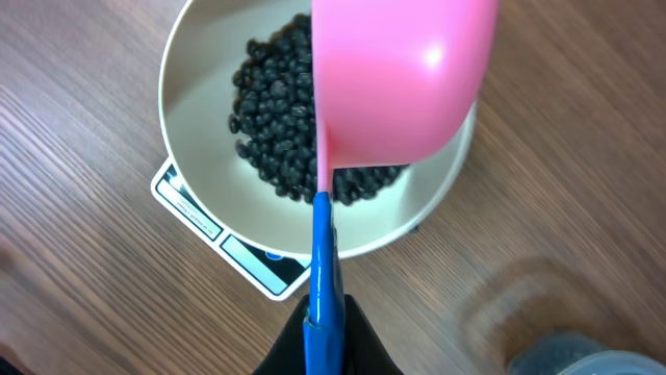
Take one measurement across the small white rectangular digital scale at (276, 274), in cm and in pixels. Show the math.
Real span ≈ 15.2 cm
Opposite edges: (153, 179), (298, 286)
Span in the image = √((298 - 153)² + (286 - 179)²) = 180 px
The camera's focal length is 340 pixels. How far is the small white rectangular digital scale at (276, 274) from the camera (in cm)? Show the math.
Depth = focal length × real span / span in the image = 340 × 15.2 / 180 = 28.7 cm
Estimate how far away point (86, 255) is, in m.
0.32
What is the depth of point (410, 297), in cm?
30.3
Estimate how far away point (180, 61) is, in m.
0.19
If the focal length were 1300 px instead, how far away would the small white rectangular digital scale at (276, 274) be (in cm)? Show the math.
Depth = focal length × real span / span in the image = 1300 × 15.2 / 180 = 109.8 cm
